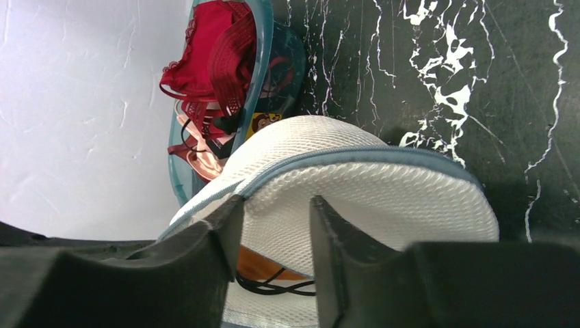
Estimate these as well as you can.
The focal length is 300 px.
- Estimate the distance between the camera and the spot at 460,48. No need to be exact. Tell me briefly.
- Maybe 226 millimeters.
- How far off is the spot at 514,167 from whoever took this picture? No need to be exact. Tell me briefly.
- 200 millimeters from the camera.
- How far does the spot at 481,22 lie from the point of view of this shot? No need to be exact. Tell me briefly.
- It's 214 millimeters away.
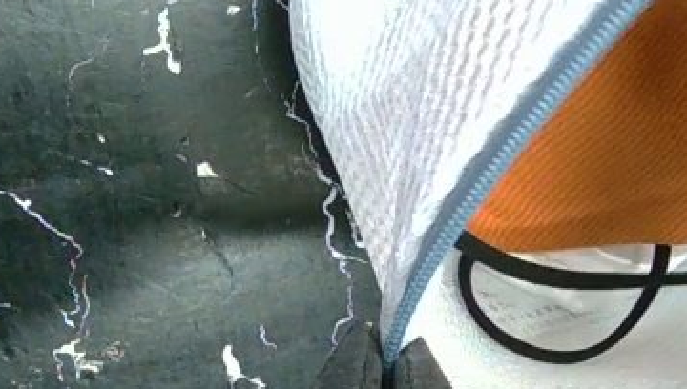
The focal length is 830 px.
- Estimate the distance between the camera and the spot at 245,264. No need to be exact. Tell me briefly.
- Maybe 238 millimeters.
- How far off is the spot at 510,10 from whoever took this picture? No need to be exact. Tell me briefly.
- 125 millimeters from the camera.
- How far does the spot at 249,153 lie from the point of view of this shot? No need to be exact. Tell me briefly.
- It's 231 millimeters away.
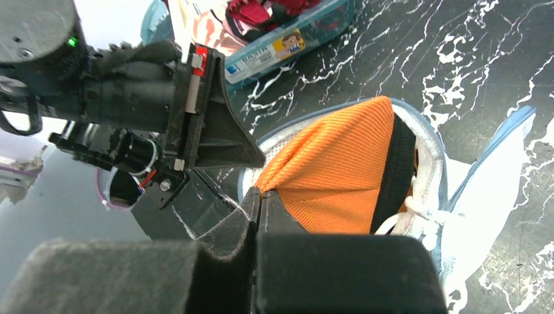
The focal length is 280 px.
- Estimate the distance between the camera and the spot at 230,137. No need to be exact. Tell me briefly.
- Maybe 262 millimeters.
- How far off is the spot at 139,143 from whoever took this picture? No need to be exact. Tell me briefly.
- 443 millimeters from the camera.
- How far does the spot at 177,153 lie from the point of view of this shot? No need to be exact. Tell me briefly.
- It's 222 millimeters away.
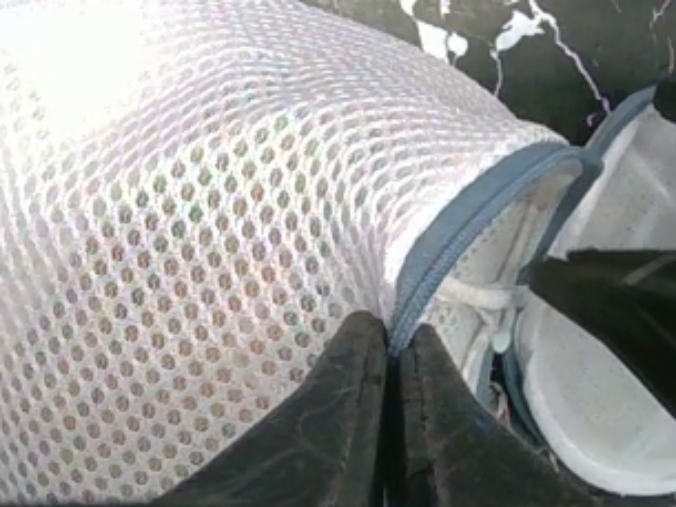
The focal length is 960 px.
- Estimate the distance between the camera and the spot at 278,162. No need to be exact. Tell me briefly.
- Maybe 164 millimeters.
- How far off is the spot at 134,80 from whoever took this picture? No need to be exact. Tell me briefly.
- 192 millimeters from the camera.
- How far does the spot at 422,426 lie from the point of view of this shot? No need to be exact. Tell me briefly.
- It's 100 millimeters away.
